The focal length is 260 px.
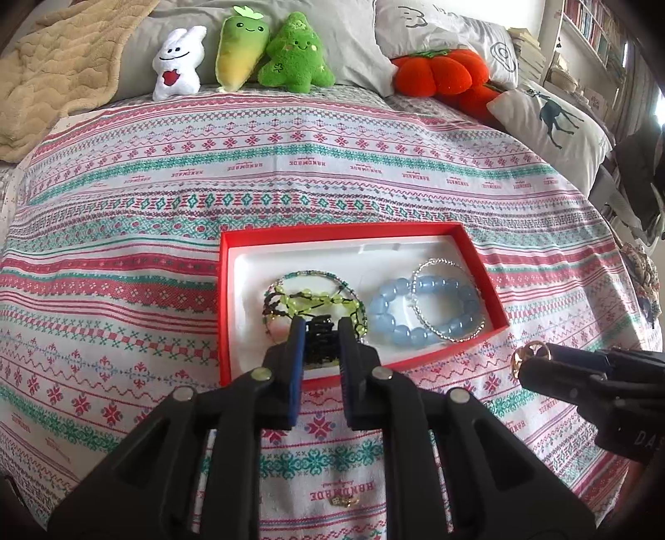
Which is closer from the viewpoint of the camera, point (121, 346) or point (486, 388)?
point (121, 346)

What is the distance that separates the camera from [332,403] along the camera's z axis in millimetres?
144

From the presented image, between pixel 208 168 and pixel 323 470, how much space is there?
30.7 cm

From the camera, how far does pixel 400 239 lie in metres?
0.180

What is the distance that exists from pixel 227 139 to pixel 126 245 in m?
0.183

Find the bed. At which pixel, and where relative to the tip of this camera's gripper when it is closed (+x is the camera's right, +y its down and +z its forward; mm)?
(125,233), offset (-174, -60, 47)

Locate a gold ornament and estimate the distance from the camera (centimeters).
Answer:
(529, 352), 10.7 centimeters

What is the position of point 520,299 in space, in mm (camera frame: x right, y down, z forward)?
(212, 40, 211)

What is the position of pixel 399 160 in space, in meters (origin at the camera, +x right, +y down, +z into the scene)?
(0.104, -0.137, 0.313)

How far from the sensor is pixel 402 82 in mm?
569

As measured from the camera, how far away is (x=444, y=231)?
18.4cm

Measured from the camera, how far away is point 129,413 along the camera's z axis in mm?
107

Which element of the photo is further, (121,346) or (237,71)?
(237,71)

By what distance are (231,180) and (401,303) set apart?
0.205m

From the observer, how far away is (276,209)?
22.0cm

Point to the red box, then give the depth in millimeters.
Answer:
(225, 299), 128 millimeters

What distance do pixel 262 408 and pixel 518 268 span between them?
11.89 inches

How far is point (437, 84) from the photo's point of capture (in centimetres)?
52.6

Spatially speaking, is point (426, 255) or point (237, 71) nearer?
point (426, 255)

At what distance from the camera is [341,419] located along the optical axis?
0.451 feet
